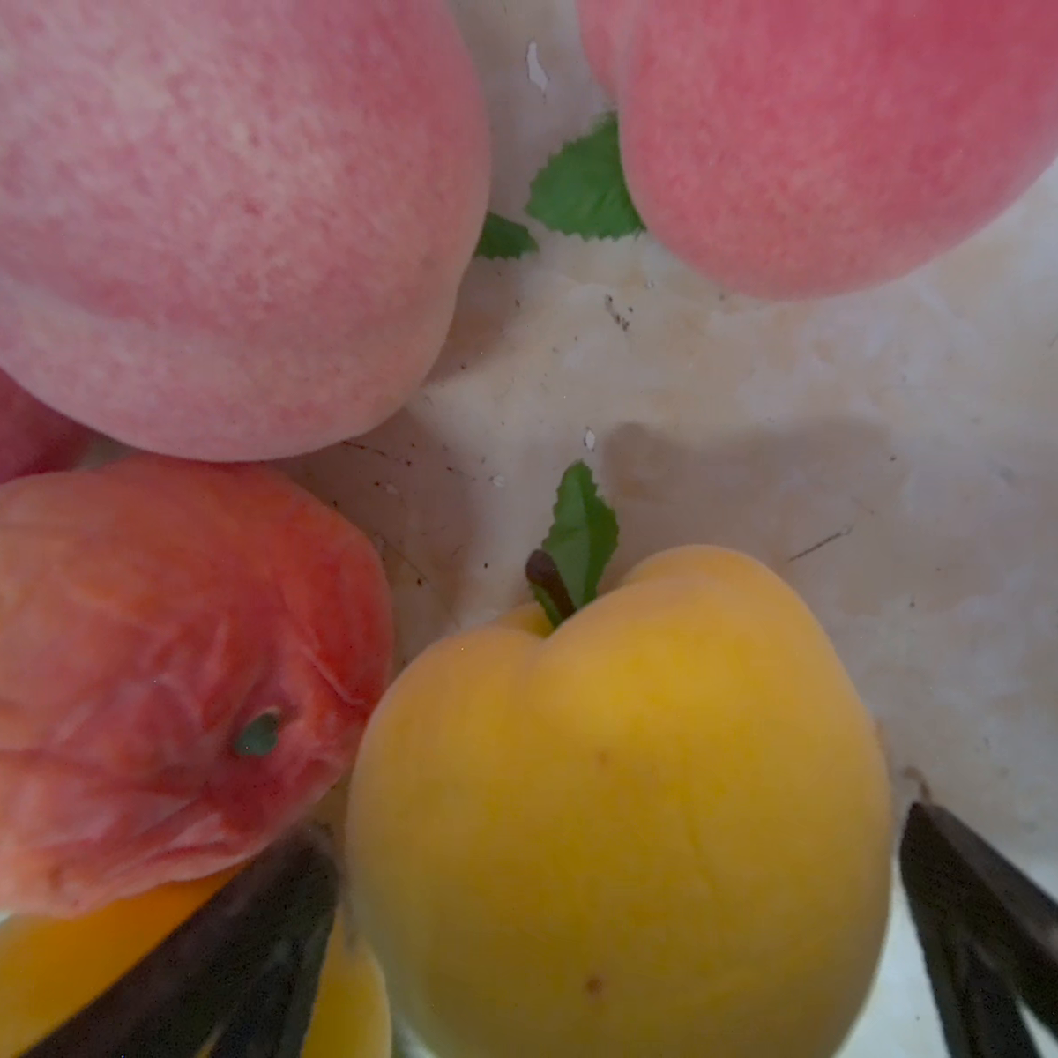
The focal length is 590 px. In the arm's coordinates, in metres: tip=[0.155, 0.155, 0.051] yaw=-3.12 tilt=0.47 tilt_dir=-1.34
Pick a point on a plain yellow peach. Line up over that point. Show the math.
Plain yellow peach: pixel (614, 806)
Spot straight below the gripper: (622, 849)
Offset right in the image ≈ 0.001 m
Offset up in the image ≈ 0.017 m
Image right, in the arm's axes = (cos(yaw), sin(yaw)) = (cos(-3.12), sin(-3.12)) = (-1.000, -0.022)
Image up, in the arm's axes = (-sin(yaw), cos(yaw)) = (0.022, -1.000)
Move = offset right × image right + offset up × image up = 0.001 × (-1.000, -0.022) + 0.017 × (0.022, -1.000) = (-0.001, -0.017) m
Goal = tip + move = (0.155, 0.155) + (-0.001, -0.017) = (0.154, 0.138) m
Distance to move = √((-0.001)² + (-0.017)²) = 0.017 m
Lined up already (within 0.02 m)? 0.017 < 0.02, so yes
